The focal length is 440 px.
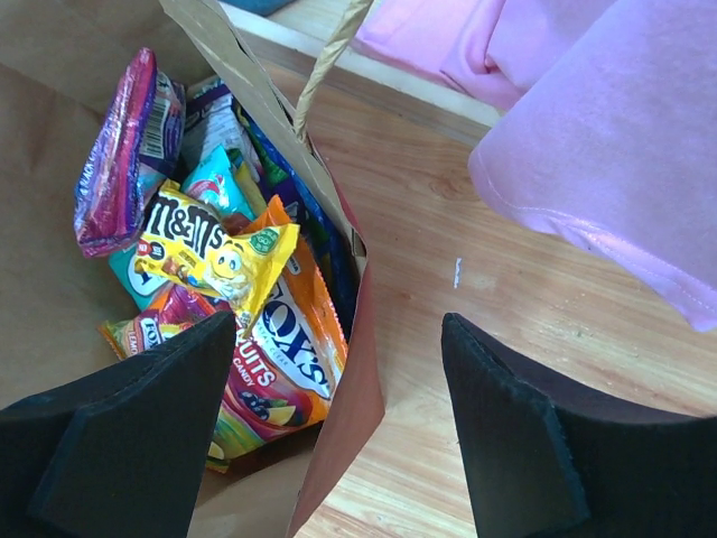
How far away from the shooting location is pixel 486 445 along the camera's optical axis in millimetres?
100

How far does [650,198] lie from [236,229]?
21.8 cm

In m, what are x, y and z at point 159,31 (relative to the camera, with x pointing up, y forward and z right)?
(0.161, 0.296, -0.134)

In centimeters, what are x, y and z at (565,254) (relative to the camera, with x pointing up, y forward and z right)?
(0.9, 35.6, 17.2)

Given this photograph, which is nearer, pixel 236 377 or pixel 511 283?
pixel 236 377

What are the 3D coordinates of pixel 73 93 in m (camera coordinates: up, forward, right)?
(0.122, 0.305, -0.199)

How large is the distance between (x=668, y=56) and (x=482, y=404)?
0.082 meters

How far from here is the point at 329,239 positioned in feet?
1.075

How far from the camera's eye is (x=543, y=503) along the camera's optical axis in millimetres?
71

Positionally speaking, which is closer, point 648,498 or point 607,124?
point 648,498

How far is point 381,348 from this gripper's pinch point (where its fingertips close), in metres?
0.236

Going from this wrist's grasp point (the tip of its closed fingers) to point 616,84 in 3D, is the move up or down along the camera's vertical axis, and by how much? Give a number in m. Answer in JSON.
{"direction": "up", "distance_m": 0.062}

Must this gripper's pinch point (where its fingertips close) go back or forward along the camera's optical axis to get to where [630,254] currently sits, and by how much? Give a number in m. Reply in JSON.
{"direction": "forward", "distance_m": 0.025}

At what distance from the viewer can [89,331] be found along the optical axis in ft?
0.973

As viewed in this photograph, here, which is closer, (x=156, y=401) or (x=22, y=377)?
(x=156, y=401)

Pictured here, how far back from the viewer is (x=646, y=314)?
0.342 metres

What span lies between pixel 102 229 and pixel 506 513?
0.268 m

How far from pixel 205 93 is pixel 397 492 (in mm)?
365

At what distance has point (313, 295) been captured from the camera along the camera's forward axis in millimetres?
254

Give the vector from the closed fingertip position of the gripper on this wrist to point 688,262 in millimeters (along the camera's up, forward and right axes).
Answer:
(21, 6, 127)

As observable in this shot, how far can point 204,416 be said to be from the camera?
0.119 meters

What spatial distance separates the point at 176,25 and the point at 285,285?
20.2 cm

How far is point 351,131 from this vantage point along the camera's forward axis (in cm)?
39.5

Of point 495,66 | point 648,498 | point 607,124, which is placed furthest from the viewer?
point 495,66

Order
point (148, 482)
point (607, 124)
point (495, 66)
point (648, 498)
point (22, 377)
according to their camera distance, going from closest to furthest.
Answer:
point (648, 498), point (148, 482), point (607, 124), point (22, 377), point (495, 66)

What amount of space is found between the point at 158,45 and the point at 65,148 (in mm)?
100

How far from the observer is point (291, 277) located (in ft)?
0.823
